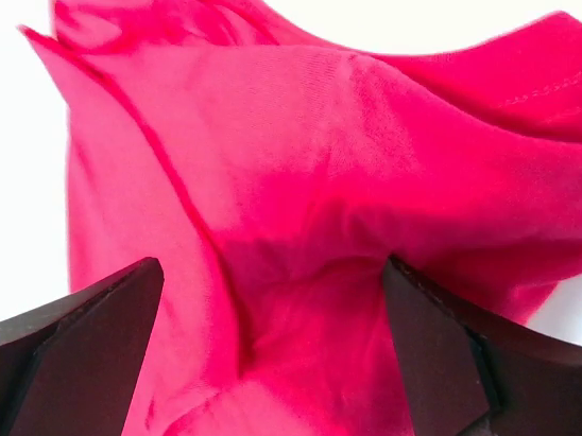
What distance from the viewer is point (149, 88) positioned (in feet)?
0.587

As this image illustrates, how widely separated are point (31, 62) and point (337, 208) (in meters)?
0.209

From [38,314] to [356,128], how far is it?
0.100 m

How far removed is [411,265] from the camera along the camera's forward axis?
0.450ft

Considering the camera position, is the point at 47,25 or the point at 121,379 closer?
the point at 121,379

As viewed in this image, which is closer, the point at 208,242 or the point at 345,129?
the point at 345,129

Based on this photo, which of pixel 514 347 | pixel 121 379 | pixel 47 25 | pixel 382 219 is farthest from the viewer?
pixel 47 25

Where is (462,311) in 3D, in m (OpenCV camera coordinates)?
(0.039, 0.021, 0.095)

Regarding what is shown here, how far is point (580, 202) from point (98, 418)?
0.135m

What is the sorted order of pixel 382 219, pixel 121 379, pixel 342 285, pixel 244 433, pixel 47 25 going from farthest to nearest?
pixel 47 25 → pixel 244 433 → pixel 342 285 → pixel 382 219 → pixel 121 379

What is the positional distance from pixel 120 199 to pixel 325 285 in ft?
0.356

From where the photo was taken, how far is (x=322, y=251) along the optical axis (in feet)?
0.500

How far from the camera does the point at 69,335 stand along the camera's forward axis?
3.40 inches

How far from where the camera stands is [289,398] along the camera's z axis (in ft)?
0.540

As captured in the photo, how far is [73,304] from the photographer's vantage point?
96mm

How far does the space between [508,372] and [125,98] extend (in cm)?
18.0

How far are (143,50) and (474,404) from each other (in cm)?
17.8

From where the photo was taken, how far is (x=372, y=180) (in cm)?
13.2

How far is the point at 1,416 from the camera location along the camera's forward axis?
0.220 feet

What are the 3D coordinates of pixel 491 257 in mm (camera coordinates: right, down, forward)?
(62, 12, 127)

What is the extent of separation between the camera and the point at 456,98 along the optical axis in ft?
0.411

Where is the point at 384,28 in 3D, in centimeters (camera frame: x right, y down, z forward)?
(3.0, -6.1, 13.2)
